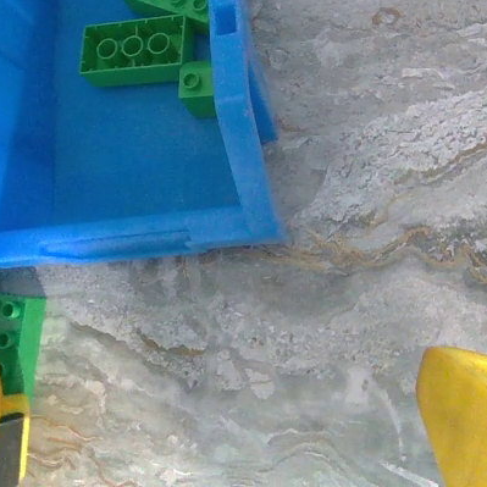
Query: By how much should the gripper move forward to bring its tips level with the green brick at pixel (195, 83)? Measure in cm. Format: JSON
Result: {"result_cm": 17.7}
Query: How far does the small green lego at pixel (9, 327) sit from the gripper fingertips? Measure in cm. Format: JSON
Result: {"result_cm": 20.4}
